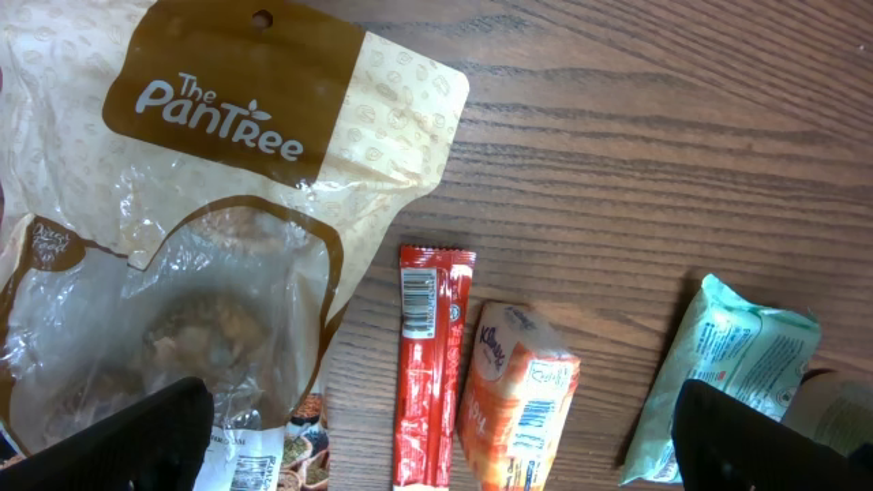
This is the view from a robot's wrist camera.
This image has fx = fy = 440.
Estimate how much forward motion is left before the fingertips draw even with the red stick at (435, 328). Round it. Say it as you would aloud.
Nine centimetres.

